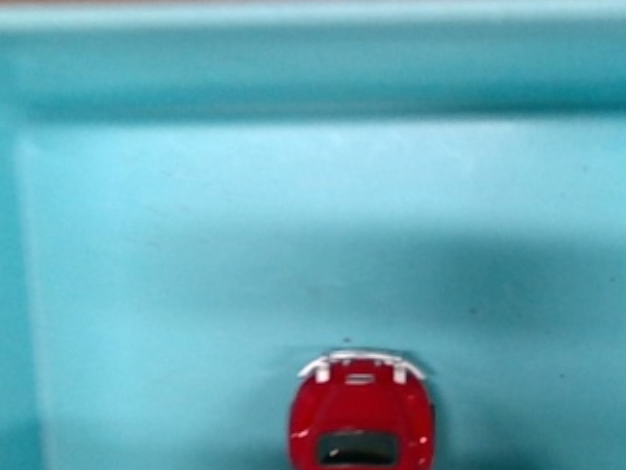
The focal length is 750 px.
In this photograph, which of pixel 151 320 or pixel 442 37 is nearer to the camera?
pixel 442 37

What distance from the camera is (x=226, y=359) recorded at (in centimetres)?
25.1

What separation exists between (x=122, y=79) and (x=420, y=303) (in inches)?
4.41

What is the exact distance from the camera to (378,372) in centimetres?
22.7

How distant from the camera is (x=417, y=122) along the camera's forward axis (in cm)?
23.7

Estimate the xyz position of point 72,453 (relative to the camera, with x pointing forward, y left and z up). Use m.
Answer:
(0.261, 0.083, -0.076)

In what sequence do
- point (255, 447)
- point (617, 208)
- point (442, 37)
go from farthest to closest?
point (255, 447) > point (617, 208) > point (442, 37)

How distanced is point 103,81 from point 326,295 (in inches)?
3.65

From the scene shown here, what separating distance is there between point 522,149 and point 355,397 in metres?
0.094

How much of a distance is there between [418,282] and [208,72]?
0.306ft

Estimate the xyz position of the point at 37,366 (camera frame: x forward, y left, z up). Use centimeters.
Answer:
(25.9, 9.3, -4.5)

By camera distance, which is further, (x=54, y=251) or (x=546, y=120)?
(x=54, y=251)

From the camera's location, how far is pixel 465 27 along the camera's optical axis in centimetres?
14.5

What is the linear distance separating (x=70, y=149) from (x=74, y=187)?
1.2 centimetres

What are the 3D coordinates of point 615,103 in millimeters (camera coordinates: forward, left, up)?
(224, -92, 40)

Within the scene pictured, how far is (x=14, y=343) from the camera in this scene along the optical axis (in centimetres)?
24.9

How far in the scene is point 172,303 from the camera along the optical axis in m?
0.252

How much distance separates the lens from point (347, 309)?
0.803 feet

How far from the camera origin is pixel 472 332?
0.240 m

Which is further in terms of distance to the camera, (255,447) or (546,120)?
(255,447)

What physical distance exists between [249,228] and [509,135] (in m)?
0.088

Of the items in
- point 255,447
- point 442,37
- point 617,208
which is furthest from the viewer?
point 255,447

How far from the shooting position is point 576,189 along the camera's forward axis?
0.762 feet
